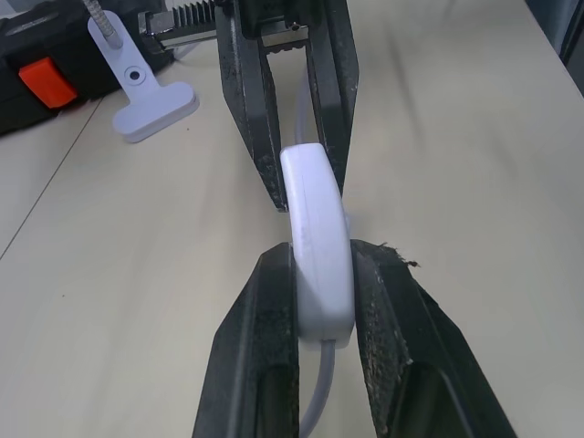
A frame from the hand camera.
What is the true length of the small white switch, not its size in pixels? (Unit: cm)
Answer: 5.0 cm
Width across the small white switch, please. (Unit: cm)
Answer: 1.3 cm
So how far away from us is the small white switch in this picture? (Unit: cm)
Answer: 8.3 cm
